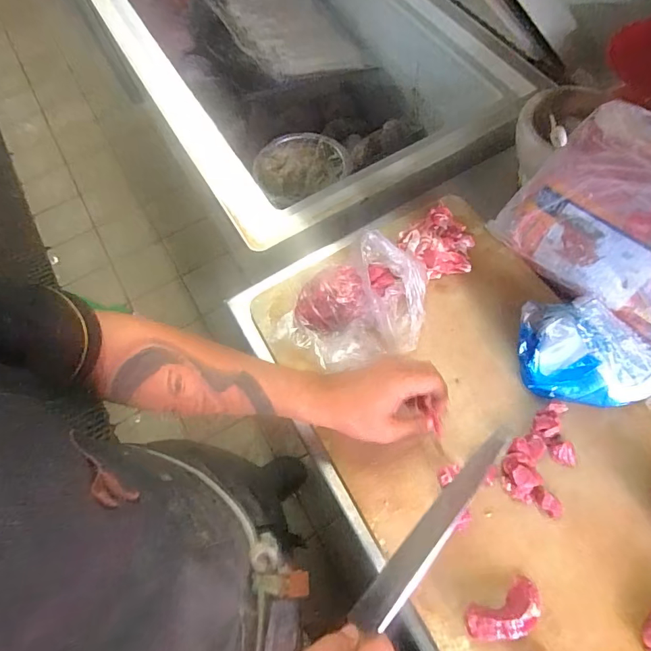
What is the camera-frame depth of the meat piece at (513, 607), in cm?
40.6
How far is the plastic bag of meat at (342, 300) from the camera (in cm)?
49.7
